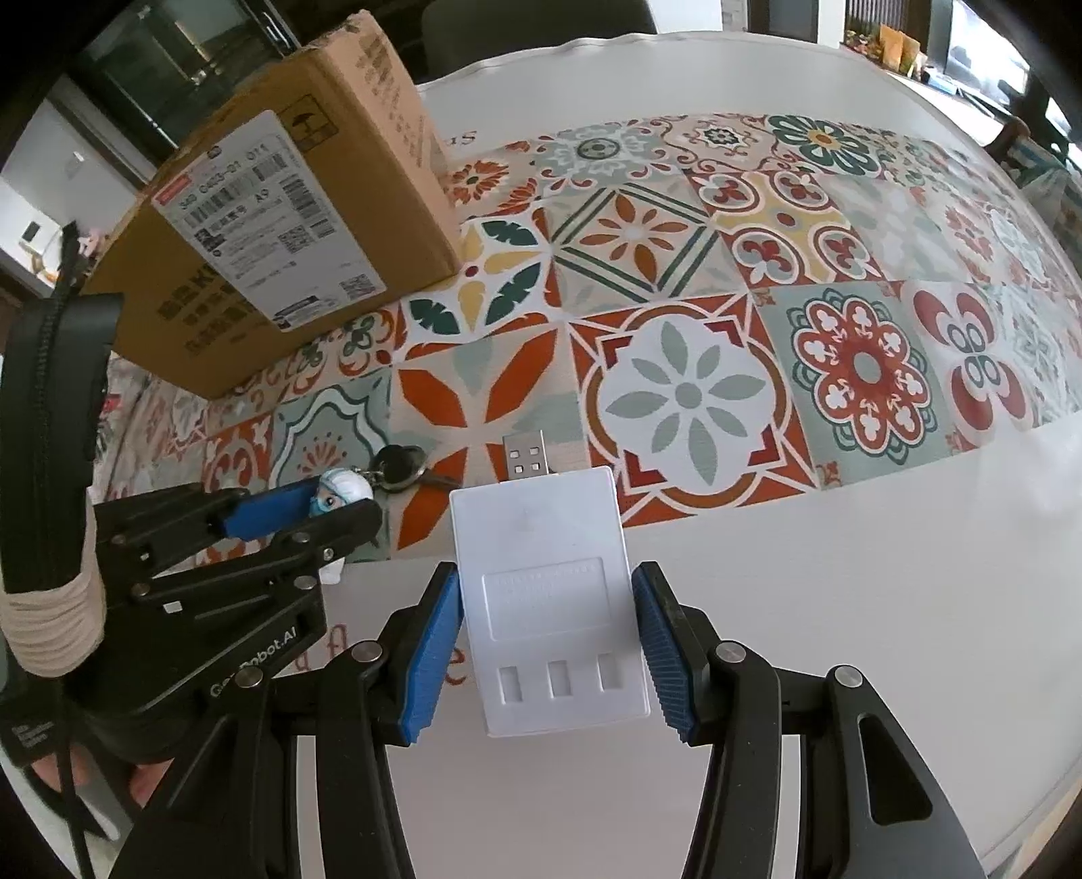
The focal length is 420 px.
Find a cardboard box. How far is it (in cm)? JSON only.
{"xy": [302, 209], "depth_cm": 13.7}
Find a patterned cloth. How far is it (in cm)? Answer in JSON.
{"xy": [723, 310], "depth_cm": 17.0}
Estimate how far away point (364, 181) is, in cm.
13.7
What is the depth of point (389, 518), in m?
0.179
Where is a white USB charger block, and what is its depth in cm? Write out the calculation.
Pixel: (539, 544)
Edge pixels: (465, 615), (630, 589)
Span in pixels = √((630 - 465)² + (615 - 589)²) = 167 px
Actual span ≈ 4.6 cm
Depth = focal length · actual span / span in pixels = 420 · 4.6 / 167 = 11.6 cm
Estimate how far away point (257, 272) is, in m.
0.160
